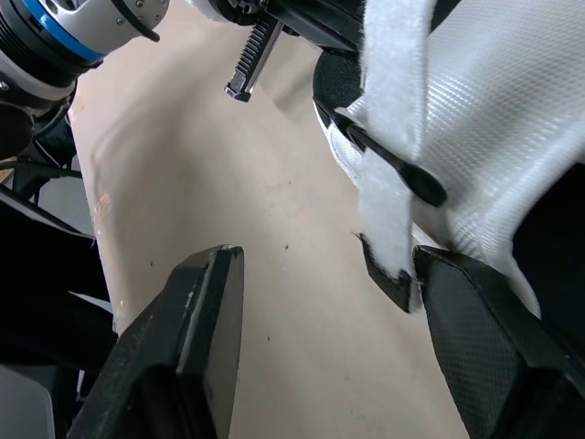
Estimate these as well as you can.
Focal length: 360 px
[INFO] foreground pick, the surface at <49, 29> vs the surface at <447, 165>: The surface at <447, 165>
[INFO] camera-to-surface at <211, 332> distance: 0.061 m
[INFO] deeper of the surface at <408, 72> and the surface at <36, 90>: The surface at <36, 90>
[INFO] nearer the camera, the surface at <439, 226> or the surface at <304, 251>: The surface at <439, 226>
